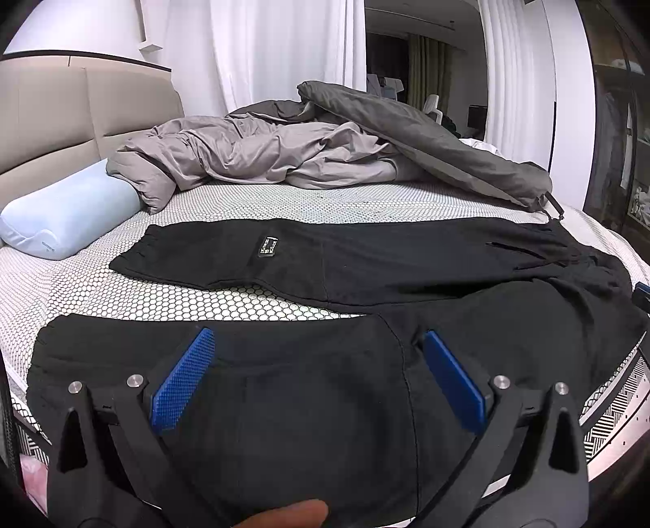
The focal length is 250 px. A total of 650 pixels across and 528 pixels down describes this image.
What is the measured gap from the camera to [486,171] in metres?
0.629

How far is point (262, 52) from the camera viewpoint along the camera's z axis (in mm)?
1531

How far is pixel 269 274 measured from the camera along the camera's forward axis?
0.307 metres

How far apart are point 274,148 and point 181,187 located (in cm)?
35.0

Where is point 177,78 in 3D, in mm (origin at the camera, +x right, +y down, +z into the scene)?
(-1302, -1686, 1593)

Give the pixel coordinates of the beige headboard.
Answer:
[61,118]

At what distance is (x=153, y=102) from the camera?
1.210 m

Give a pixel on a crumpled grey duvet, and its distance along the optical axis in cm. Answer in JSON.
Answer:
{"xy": [325, 154], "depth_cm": 79.6}

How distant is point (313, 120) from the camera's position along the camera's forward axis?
1.056 meters

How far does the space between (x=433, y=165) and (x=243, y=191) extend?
2.030 ft

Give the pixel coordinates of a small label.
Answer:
(268,247)

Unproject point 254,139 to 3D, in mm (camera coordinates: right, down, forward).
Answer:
(-237, -447, 840)

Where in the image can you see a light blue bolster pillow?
(65, 211)

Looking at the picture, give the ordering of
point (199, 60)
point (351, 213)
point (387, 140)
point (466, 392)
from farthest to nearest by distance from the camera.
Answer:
point (199, 60) > point (387, 140) > point (351, 213) > point (466, 392)

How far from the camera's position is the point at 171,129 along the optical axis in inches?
33.23

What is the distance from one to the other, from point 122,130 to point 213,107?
1.036 meters

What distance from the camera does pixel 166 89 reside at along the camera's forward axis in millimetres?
1331

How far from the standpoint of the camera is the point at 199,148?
0.782 metres

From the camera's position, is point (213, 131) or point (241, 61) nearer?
point (213, 131)

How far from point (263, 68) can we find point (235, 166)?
151.0 centimetres

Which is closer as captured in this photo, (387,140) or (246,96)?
(387,140)
